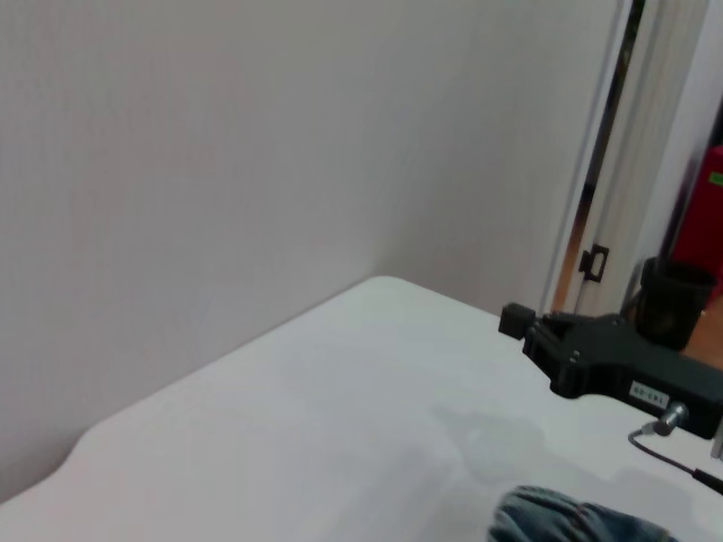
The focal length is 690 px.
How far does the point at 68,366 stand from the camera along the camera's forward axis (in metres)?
0.447

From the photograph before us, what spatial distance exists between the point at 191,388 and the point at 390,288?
10.30 inches

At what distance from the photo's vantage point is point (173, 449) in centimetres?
46.7

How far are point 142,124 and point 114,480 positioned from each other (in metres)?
0.225

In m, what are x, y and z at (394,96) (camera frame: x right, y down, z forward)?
(0.040, -0.174, 0.674)

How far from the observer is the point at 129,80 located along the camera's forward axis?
41.7 centimetres

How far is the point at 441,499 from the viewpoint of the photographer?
0.453 meters

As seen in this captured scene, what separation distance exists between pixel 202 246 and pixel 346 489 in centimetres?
20.4

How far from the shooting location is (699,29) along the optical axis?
5.224 feet

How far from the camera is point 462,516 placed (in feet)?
1.447

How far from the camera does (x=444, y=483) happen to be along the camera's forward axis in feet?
1.530

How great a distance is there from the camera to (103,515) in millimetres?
409

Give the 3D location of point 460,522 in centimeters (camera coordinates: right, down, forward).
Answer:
(6.7, 15.7, 43.7)

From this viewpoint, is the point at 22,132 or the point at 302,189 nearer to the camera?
the point at 22,132

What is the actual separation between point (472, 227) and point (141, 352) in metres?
0.563

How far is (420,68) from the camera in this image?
698 mm

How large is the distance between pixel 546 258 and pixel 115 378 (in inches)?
38.03

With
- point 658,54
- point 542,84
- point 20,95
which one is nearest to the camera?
point 20,95

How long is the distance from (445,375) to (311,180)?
205 mm

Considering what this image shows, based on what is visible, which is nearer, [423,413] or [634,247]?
[423,413]

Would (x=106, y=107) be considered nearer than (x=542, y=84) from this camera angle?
Yes

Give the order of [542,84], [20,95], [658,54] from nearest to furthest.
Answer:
1. [20,95]
2. [542,84]
3. [658,54]

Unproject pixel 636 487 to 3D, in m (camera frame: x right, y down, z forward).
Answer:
(0.197, 0.149, 0.485)
